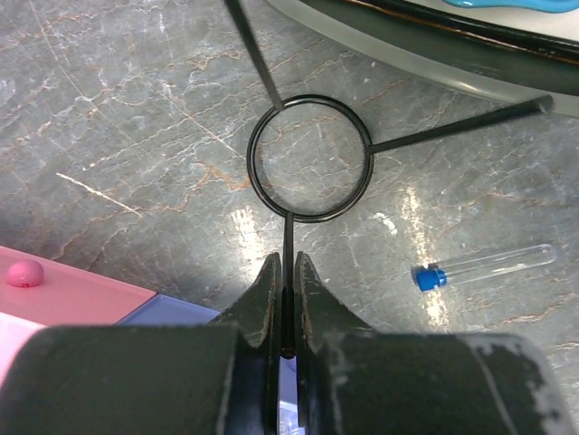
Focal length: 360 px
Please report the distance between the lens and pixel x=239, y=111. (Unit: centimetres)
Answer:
23.6 centimetres
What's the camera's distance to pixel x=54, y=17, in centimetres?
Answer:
23.8 centimetres
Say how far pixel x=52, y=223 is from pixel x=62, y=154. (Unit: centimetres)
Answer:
5.1 centimetres
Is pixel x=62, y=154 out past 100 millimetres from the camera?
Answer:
Yep
